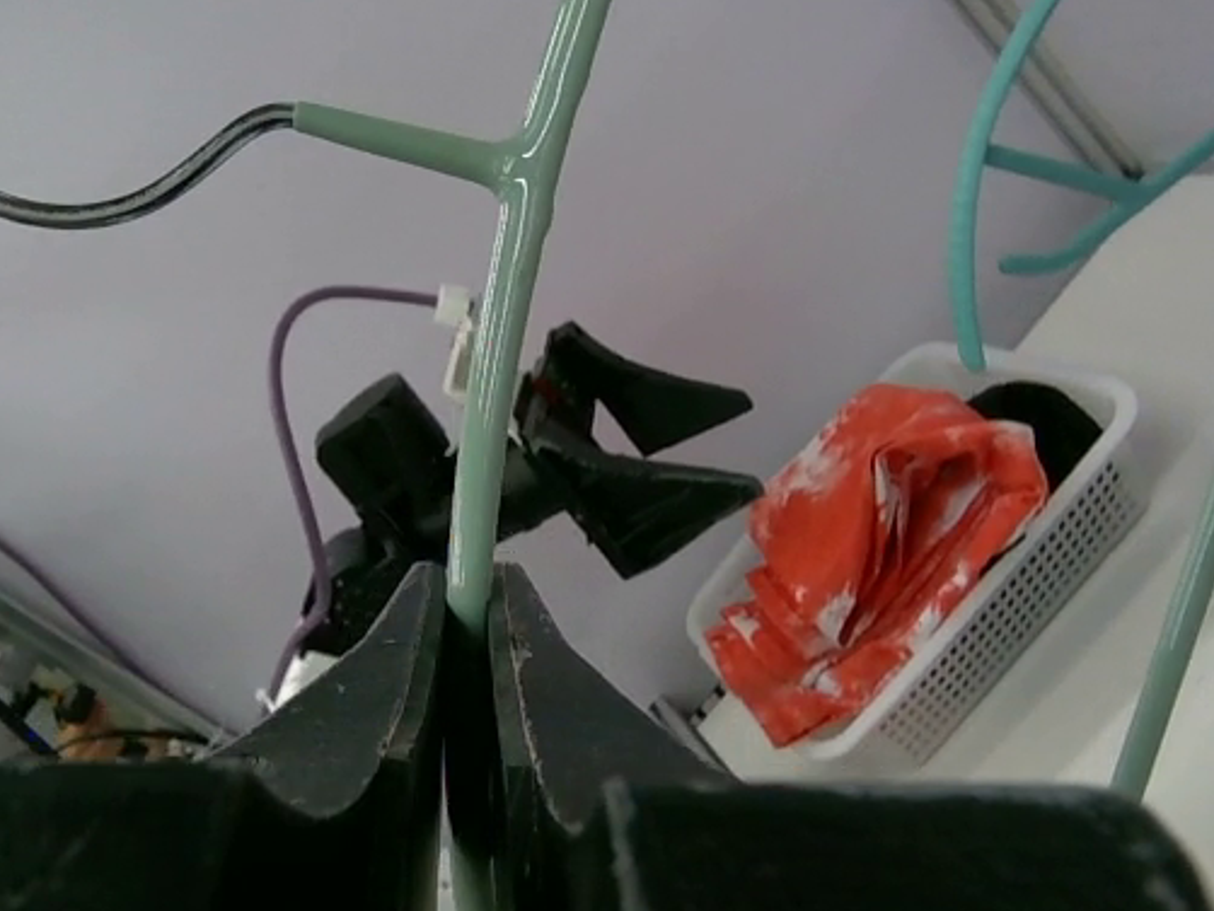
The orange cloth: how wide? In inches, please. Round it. 11 in.
